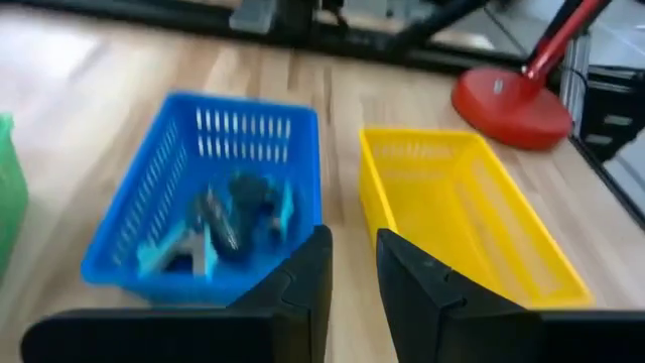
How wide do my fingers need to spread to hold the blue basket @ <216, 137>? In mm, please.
Just about 115 millimetres.
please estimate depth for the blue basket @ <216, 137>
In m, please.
About 0.271 metres.
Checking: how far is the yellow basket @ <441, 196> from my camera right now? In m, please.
It's roughly 0.299 metres from the lens.
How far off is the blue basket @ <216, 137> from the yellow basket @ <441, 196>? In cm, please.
Close to 20.6 centimetres.
